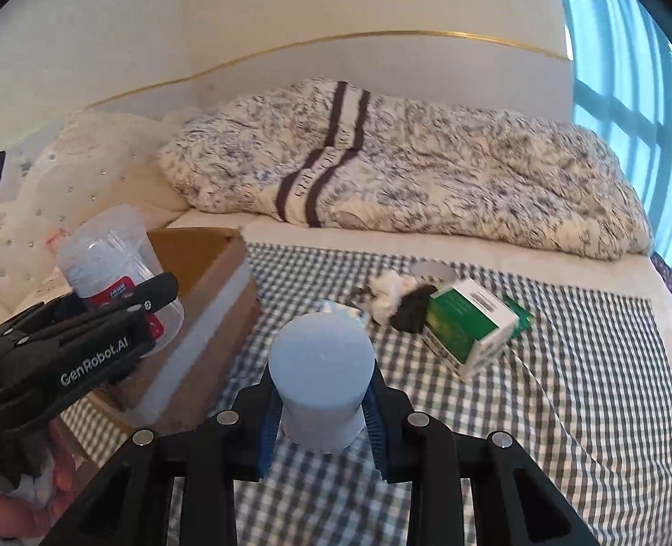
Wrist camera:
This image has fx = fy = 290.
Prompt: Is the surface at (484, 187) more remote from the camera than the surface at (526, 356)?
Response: Yes.

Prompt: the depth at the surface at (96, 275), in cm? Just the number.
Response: 11.5

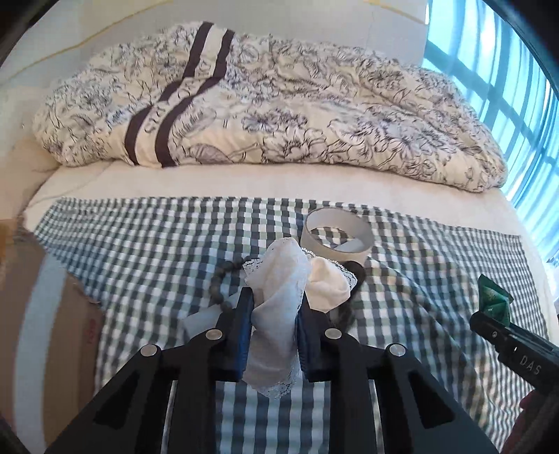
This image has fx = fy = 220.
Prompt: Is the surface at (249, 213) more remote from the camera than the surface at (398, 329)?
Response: Yes.

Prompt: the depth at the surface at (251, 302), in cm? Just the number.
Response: 10.5

